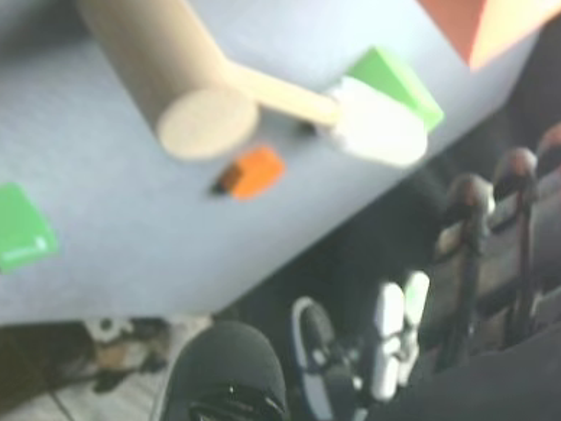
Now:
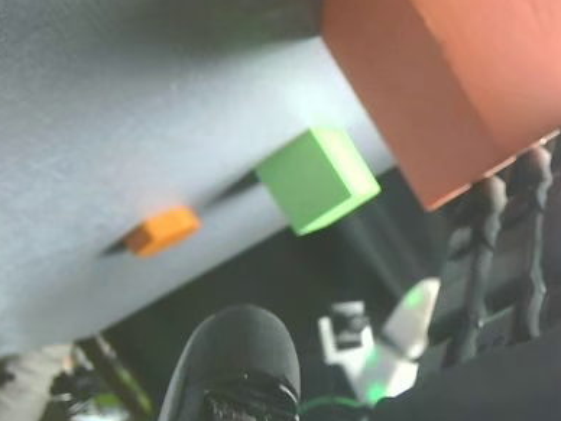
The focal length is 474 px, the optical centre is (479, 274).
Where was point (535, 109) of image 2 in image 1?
out of view
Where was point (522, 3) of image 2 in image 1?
out of view
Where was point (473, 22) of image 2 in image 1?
out of view
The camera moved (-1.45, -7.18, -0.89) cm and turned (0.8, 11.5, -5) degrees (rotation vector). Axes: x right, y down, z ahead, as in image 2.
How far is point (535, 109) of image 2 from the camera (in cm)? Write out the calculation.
In image 1: out of view, so can't triangulate
Estimated depth ≈ 16.7 cm
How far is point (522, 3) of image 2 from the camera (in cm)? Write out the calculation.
In image 1: out of view, so can't triangulate
Estimated depth ≈ 16.4 cm
